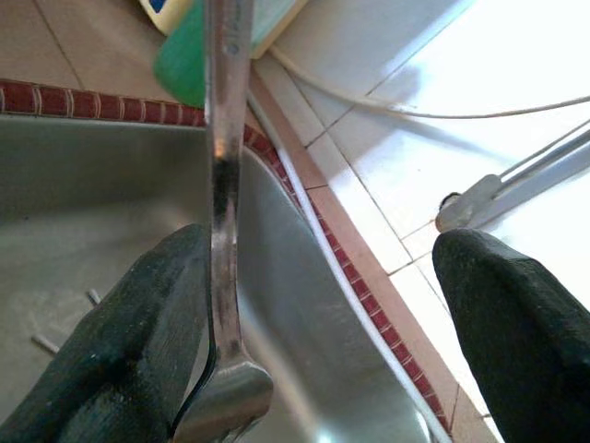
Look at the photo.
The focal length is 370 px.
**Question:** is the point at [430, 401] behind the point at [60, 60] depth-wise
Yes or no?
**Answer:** Yes.

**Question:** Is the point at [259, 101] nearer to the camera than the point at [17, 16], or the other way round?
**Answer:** Of the point at [259, 101] and the point at [17, 16], the one nearer the lens is the point at [17, 16].

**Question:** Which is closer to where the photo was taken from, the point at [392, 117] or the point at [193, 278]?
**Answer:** Depth-wise, of the point at [392, 117] and the point at [193, 278], the nearer is the point at [193, 278].

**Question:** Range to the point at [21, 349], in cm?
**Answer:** Measured from the camera, the point at [21, 349] is 28.4 cm away.

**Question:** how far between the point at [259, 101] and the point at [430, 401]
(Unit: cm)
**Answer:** Between the point at [259, 101] and the point at [430, 401], the distance is 37.3 cm.

